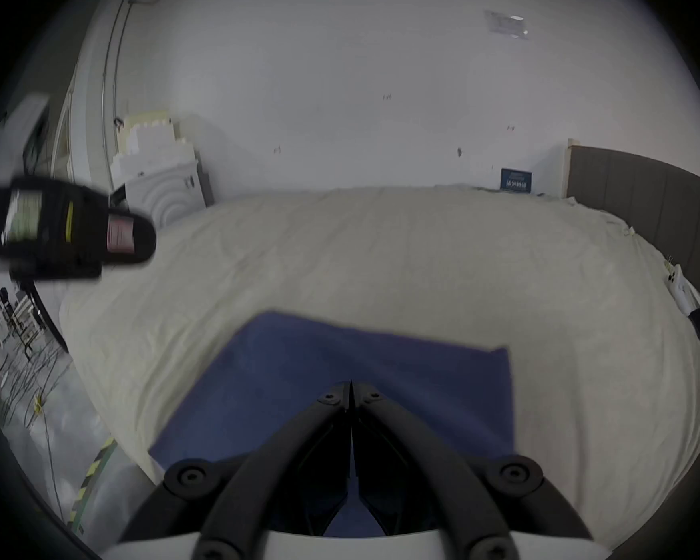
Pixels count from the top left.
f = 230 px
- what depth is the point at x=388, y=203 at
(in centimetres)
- Approximately 63.3 cm.
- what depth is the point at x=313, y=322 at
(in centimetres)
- Approximately 23.5 cm.
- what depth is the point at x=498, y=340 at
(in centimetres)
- Approximately 18.7 cm.
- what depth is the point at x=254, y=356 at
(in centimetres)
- Approximately 20.0 cm.
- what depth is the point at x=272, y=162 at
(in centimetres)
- Approximately 118.1 cm.
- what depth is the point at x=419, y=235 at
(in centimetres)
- Approximately 41.0 cm.
